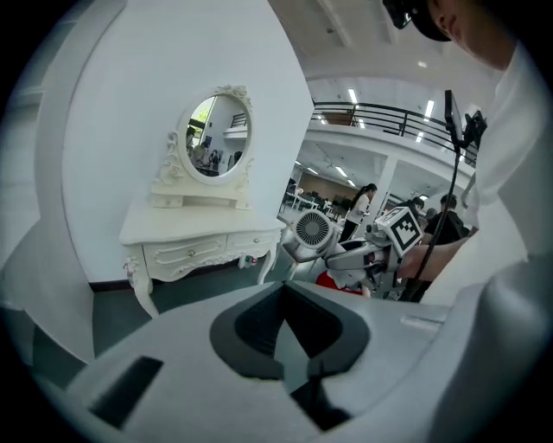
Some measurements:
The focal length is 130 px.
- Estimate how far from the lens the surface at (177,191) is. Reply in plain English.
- I'd say 0.66 meters.
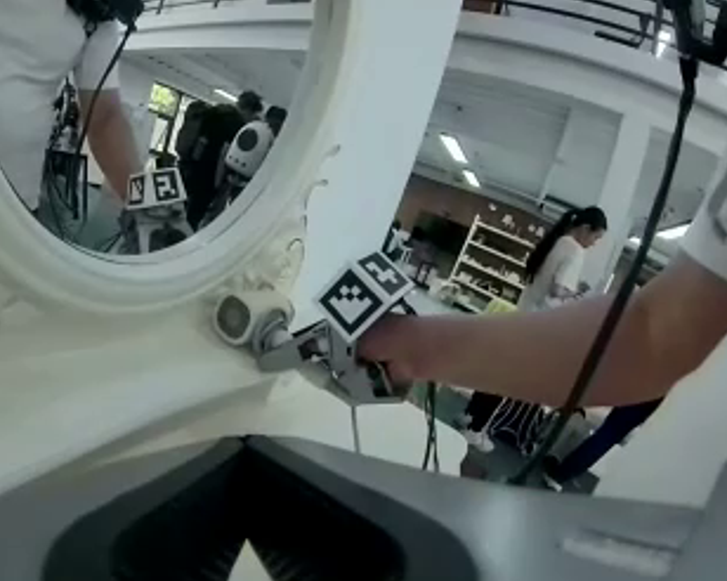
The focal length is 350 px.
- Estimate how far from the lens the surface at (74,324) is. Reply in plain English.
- I'd say 0.28 meters.
